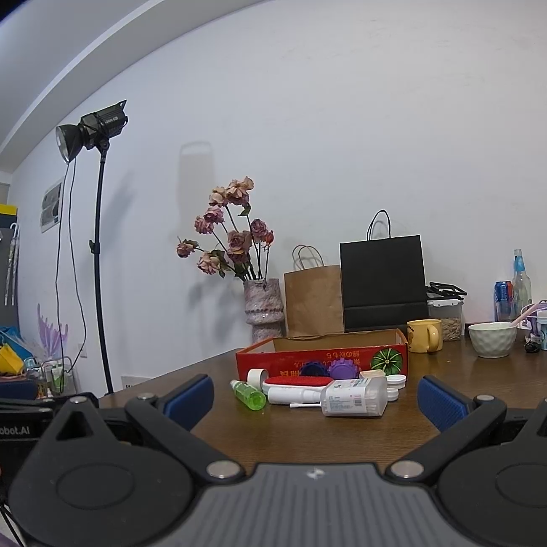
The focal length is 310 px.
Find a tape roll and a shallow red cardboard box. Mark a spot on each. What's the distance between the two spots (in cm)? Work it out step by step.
Tape roll: at (256, 375), depth ≈ 54.5 cm
Shallow red cardboard box: at (282, 356), depth ≈ 57.4 cm
Gap across the image ≈ 5.3 cm
Depth gap = 57.4 - 54.5 = 2.9 cm
Total distance = sqrt(gap across the image^2 + depth gap^2) = sqrt(5.3^2 + 2.9^2) = 6.0 cm
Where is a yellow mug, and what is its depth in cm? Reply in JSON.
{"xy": [424, 333], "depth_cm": 75.8}
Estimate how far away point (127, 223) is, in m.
1.322
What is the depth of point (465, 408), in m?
0.089
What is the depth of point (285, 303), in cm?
108.3
